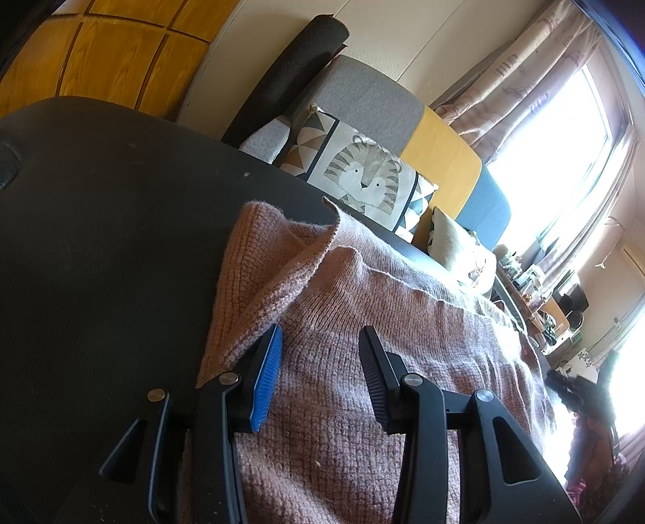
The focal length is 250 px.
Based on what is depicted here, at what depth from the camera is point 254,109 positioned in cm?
72.9

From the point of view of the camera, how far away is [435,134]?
768mm

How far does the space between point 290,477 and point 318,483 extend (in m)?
0.014

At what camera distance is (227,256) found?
0.492 feet

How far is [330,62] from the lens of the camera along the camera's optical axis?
0.656m

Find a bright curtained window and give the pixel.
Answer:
(564, 141)

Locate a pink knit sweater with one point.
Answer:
(423, 322)

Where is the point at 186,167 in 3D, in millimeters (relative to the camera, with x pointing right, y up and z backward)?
(-134, 107, -217)

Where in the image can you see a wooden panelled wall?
(100, 48)

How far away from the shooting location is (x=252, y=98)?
71.9 cm

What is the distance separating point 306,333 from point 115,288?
11.4 cm

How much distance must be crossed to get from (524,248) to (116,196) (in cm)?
213.1

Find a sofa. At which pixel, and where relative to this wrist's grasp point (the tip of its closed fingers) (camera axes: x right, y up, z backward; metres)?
[374, 100], offset (0.200, 0.620, -0.564)

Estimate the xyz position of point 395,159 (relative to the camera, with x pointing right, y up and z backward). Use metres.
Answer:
(0.257, 0.365, -0.729)

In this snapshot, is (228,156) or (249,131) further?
(249,131)

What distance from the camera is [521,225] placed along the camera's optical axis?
125.6 centimetres

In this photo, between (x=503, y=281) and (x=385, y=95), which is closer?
(x=385, y=95)

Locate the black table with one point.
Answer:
[100,241]

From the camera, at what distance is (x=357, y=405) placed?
0.406 ft

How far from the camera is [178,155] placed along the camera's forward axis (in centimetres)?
22.4

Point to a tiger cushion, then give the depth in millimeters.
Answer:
(363, 177), 701 millimeters

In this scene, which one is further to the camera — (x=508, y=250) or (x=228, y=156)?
(x=508, y=250)

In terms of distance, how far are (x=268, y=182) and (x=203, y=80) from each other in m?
0.984
